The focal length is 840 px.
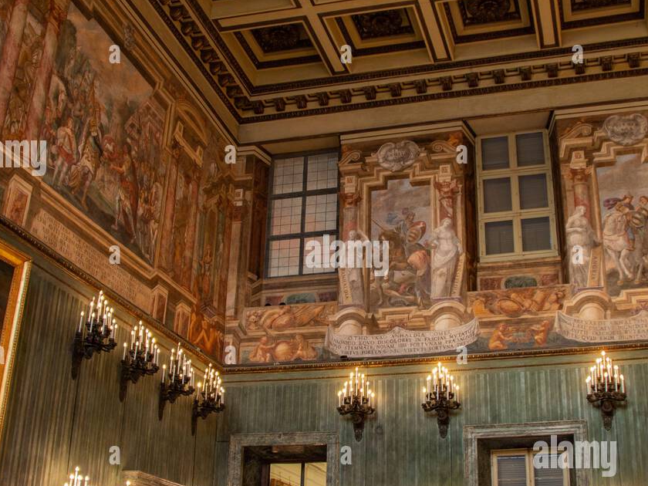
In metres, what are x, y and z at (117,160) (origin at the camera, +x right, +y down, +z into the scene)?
(-2.88, -1.14, 11.90)

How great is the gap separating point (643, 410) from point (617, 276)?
2251mm

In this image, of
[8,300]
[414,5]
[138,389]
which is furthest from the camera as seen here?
[414,5]

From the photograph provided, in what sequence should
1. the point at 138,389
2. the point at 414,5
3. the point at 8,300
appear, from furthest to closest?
the point at 414,5, the point at 138,389, the point at 8,300

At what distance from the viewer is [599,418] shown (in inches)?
482

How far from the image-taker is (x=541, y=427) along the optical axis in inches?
489

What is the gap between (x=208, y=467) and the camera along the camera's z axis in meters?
13.2

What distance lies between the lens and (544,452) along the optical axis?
41.4ft

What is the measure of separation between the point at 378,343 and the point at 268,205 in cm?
394

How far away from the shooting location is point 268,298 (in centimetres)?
1510

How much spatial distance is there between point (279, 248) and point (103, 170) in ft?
15.9

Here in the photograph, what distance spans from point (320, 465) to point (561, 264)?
17.7 feet

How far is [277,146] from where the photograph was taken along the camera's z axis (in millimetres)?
16212

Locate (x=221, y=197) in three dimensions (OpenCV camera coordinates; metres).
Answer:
(-1.82, -0.80, 15.11)

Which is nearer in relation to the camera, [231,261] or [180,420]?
[180,420]

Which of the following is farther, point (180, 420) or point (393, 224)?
point (393, 224)

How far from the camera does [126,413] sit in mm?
11113

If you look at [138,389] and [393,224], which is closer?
[138,389]

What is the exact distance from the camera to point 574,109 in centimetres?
1464

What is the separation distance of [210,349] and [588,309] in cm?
612

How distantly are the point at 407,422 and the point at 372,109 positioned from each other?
5954 mm

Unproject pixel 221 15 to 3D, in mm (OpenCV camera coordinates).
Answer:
(-1710, -3773, 14280)

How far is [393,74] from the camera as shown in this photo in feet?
50.4
